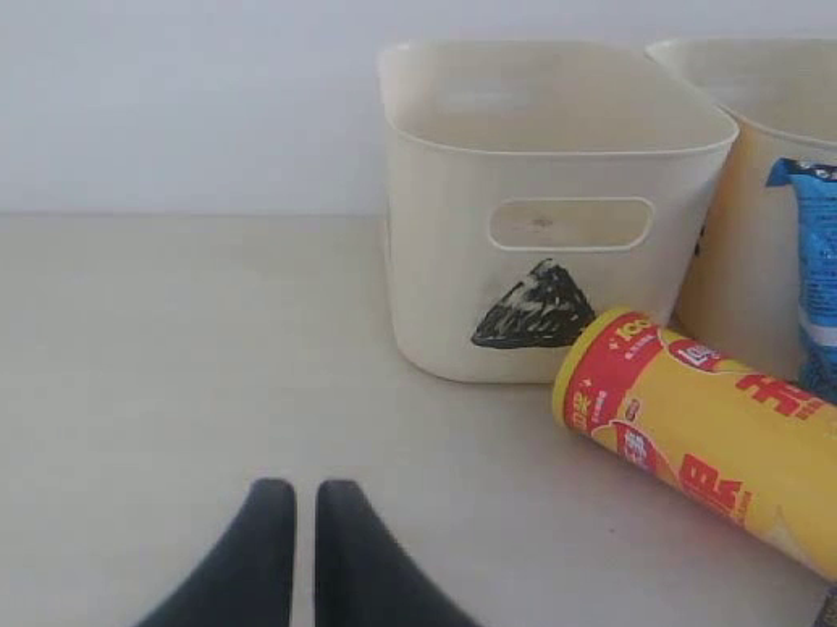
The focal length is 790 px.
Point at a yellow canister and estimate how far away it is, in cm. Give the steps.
Pixel: (708, 438)
Edges: (686, 495), (757, 374)
Size in pixels = √((757 − 686)² + (495 − 374)²) = 140 px
Real size ≈ 6.2 cm
Distance = focal length × real size / size in pixels = 790 × 6.2 / 140 = 35.0 cm
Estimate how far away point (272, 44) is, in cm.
60.6
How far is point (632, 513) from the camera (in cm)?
38.4
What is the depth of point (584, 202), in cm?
42.8
